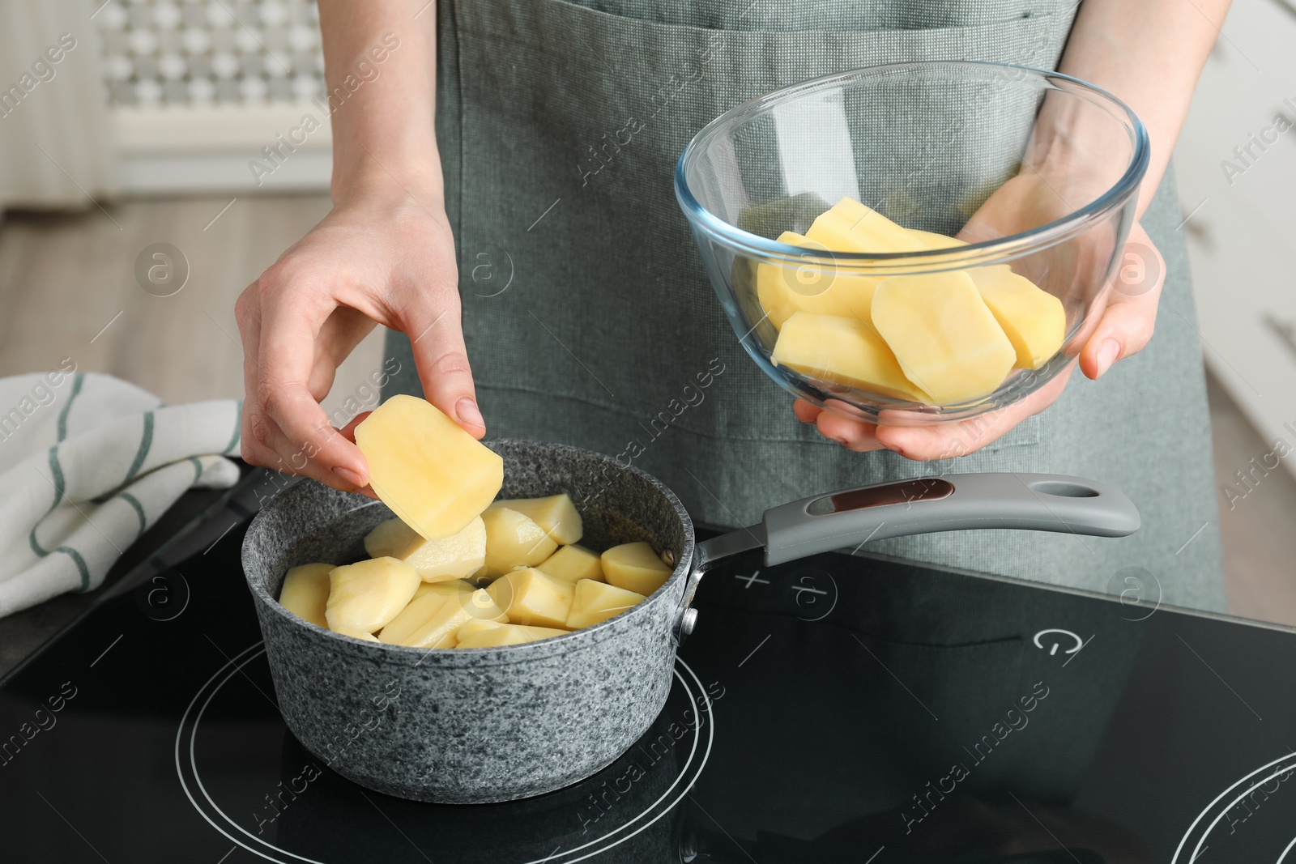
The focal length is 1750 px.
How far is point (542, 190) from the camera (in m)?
0.899
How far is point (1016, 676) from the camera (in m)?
0.698
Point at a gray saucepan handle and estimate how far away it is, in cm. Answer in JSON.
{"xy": [919, 517], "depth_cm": 65.9}
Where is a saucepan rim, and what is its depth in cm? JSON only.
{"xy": [479, 656], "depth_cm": 57.9}
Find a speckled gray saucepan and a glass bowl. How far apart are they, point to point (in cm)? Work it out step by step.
Speckled gray saucepan: pixel (586, 667), depth: about 60.1 cm
Glass bowl: pixel (917, 177), depth: about 74.7 cm
Offset across the image: about 23.3 cm
Depth offset = 74.7 - 60.1 = 14.6 cm
Distance = sqrt(offset across the image^2 + depth offset^2) = sqrt(23.3^2 + 14.6^2) = 27.5 cm
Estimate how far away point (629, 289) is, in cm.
89.1
